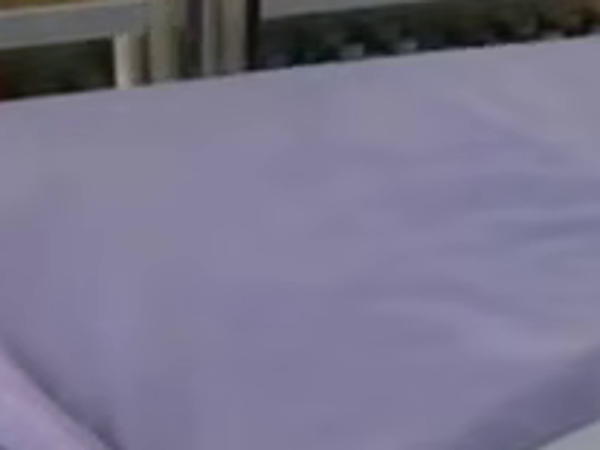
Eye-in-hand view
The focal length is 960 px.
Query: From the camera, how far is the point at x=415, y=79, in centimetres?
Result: 55.9 cm
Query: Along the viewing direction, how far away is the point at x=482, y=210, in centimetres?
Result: 42.3 cm
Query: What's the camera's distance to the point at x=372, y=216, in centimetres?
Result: 41.3 cm
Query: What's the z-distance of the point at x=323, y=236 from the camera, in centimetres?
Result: 39.5 cm
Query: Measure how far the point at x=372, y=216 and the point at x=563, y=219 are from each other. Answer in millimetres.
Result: 75 mm
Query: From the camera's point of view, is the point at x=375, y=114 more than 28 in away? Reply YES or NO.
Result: NO
